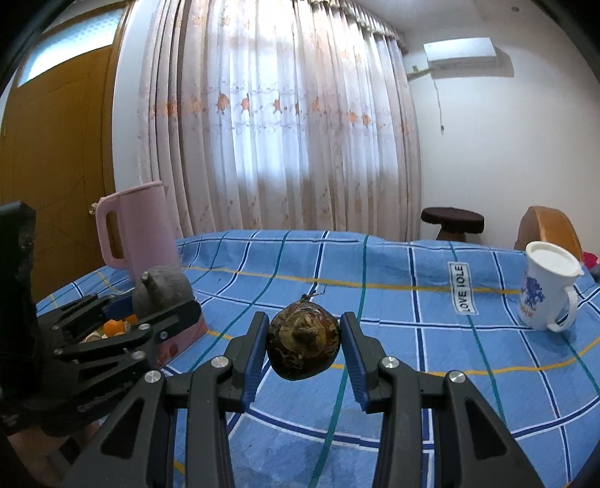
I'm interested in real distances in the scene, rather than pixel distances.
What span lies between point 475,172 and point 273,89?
197.1cm

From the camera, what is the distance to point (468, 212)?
5.422 ft

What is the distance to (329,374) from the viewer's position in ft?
0.651

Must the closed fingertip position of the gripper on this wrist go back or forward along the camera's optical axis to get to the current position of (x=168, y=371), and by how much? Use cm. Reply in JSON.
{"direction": "forward", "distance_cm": 7.0}

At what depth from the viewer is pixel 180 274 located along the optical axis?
0.493ft

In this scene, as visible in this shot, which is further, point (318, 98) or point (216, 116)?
point (318, 98)

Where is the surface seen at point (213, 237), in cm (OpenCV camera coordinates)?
(-20.8, -5.1, 51.2)

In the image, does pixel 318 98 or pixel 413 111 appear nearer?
pixel 318 98

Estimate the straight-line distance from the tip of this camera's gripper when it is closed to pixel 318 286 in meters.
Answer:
0.229

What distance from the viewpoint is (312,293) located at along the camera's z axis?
339mm

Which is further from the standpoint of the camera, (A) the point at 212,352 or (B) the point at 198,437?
(A) the point at 212,352

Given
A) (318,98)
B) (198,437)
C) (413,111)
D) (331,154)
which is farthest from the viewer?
(413,111)

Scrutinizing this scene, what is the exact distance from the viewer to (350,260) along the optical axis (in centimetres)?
36.6

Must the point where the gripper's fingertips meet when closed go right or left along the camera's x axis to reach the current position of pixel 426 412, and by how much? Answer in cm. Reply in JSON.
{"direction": "right", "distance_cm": 10.0}

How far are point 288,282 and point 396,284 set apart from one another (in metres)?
0.173

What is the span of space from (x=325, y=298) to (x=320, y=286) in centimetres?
3.2

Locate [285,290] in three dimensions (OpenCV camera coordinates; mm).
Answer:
(-27, 50, 358)

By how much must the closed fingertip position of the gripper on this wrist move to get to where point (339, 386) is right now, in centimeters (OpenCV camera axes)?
(3.3, 7.9, 5.5)

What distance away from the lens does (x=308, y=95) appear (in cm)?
119.2

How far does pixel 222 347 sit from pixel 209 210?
95.4 centimetres

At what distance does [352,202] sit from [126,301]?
163.6 cm

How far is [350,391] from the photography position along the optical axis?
17.6 cm

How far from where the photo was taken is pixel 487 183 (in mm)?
1609

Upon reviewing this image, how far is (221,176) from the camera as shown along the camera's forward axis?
1060 mm

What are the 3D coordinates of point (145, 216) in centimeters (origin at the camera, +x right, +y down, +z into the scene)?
(-33.1, -8.9, 39.7)

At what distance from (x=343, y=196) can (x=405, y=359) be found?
1437 mm

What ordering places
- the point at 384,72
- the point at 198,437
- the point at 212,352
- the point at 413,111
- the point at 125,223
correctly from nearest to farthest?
the point at 198,437, the point at 212,352, the point at 125,223, the point at 384,72, the point at 413,111
